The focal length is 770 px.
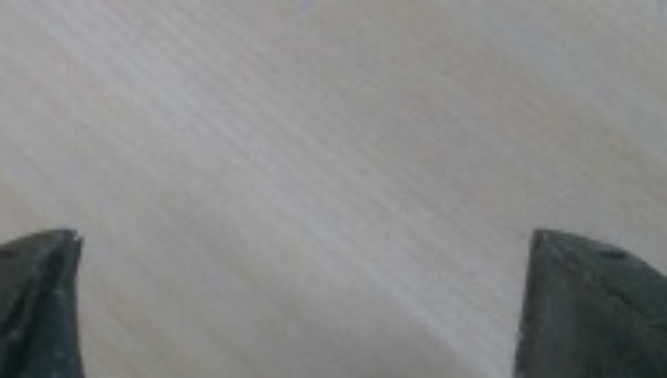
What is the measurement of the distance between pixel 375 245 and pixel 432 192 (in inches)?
0.55

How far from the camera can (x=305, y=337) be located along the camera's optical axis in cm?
13.0

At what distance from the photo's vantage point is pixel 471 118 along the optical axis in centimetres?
14.4

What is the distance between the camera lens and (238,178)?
138mm

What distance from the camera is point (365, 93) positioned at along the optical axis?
0.144 m

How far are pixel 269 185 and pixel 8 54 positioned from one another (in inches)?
2.23

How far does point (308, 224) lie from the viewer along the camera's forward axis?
0.446 feet

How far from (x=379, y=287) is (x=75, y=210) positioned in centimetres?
5.6

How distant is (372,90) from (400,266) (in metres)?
0.033

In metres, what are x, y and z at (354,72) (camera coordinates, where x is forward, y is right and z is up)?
(0.145, 0.003, 0.021)

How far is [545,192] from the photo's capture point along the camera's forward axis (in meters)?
0.141

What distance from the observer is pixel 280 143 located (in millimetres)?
140

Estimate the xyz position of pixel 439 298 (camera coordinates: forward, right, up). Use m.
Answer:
(0.134, 0.018, -0.019)

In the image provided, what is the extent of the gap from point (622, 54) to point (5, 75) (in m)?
0.115

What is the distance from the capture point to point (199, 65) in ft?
0.471

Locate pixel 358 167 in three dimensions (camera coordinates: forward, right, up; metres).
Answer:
(0.140, 0.004, 0.004)

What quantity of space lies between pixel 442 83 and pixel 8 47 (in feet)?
0.270

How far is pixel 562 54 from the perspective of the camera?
0.149 metres
